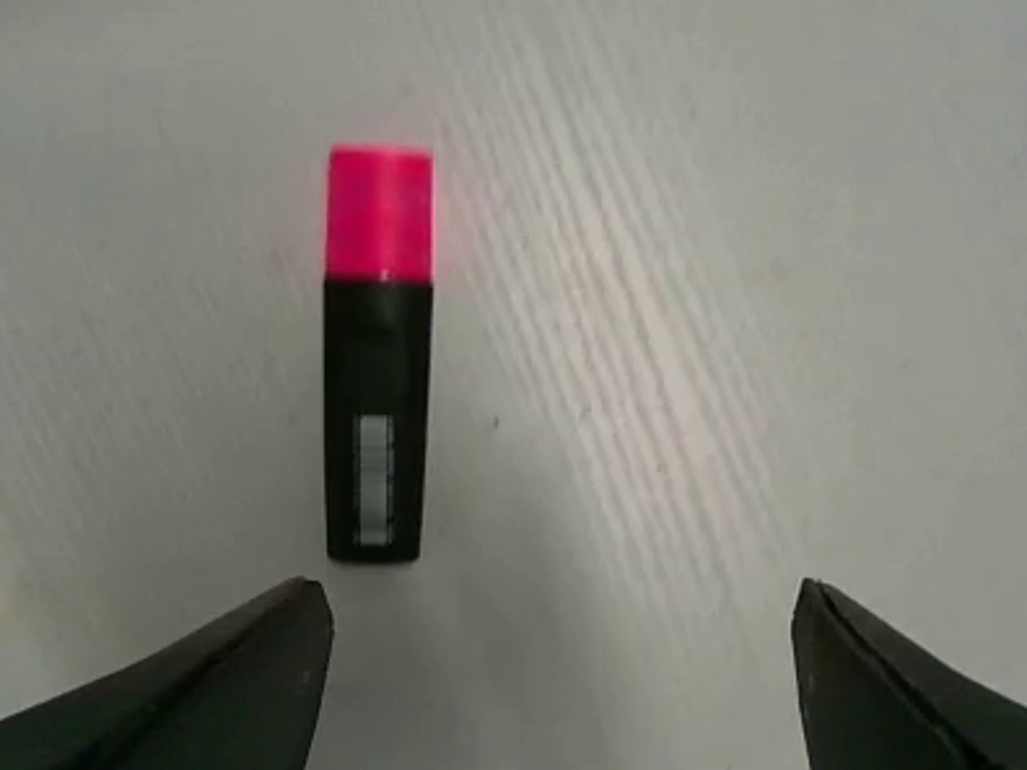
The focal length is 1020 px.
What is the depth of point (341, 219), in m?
0.25
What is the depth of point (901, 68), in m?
0.28
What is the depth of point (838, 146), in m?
0.28
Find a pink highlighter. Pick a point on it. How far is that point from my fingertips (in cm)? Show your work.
Where the fingertips would meet: pixel (559, 603), depth: about 14.9 cm
Pink highlighter: pixel (374, 359), depth: about 25.4 cm
Ahead = object depth - fingertip depth = 25.4 - 14.9 = 10.5 cm
Right of the fingertips: about -5.1 cm
Down from the fingertips: about -4.9 cm
Distance = sqrt(ahead^2 + right^2 + down^2) = sqrt(10.5^2 + (-5.1)^2 + (-4.9)^2) = 12.7 cm
